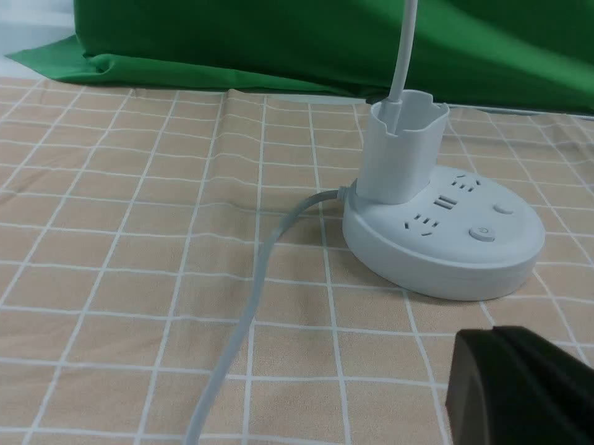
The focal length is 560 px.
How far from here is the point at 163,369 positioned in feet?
0.95

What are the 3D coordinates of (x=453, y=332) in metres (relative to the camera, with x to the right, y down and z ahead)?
(0.092, 0.065, 0.333)

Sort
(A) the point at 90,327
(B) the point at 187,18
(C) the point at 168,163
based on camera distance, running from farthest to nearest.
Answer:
(B) the point at 187,18, (C) the point at 168,163, (A) the point at 90,327

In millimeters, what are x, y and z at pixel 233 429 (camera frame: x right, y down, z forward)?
(-30, 99, 265)

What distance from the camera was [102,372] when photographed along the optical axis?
284mm

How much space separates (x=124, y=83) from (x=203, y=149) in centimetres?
16.9

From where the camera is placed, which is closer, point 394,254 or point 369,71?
point 394,254

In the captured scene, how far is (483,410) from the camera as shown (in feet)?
0.29

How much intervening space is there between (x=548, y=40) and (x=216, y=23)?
349mm

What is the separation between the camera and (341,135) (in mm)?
540

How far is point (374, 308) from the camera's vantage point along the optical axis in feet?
1.13

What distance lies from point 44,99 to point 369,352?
42.1cm

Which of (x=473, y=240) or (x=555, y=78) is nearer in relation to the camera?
(x=473, y=240)

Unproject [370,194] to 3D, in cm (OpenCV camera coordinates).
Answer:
(5.1, -1.9, 38.7)

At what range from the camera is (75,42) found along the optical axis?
68.6 cm

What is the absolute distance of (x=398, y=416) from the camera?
0.28 meters

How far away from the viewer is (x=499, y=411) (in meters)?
0.09

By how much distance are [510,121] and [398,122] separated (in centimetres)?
26.0

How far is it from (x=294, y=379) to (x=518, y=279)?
0.538 ft

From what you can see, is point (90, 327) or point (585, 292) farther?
point (585, 292)

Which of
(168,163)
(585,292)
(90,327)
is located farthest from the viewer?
(168,163)

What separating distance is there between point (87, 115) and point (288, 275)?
0.951ft

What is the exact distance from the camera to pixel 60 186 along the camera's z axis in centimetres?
42.3
